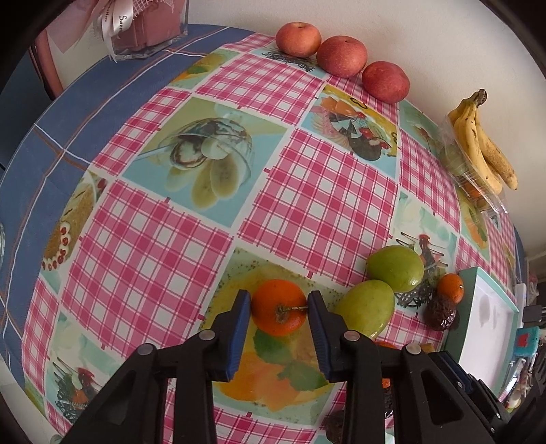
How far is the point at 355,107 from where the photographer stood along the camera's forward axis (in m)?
0.210

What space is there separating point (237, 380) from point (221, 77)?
29.6 cm

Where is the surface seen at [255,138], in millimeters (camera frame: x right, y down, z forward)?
(-19, -90, 169)

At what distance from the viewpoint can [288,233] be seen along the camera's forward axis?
154 mm

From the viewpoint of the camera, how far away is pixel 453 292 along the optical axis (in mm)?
148

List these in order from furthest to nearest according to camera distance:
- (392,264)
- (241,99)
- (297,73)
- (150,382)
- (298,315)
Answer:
(297,73) > (241,99) > (392,264) > (298,315) > (150,382)

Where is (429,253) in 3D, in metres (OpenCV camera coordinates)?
(0.164, 0.014, 0.181)

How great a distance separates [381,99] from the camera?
23.3 centimetres

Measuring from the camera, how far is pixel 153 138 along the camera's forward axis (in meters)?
0.151

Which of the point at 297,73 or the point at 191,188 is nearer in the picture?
the point at 191,188

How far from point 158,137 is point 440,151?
0.370m

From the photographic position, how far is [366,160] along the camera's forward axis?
0.187 metres

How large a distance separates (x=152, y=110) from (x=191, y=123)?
5.6 cm

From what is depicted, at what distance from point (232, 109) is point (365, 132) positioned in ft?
0.479

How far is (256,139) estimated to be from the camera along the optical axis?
0.555ft

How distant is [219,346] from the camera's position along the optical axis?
2.70 inches

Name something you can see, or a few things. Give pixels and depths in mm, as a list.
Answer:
- small orange mandarin (279, 309): 111 mm

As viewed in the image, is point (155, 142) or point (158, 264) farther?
point (155, 142)
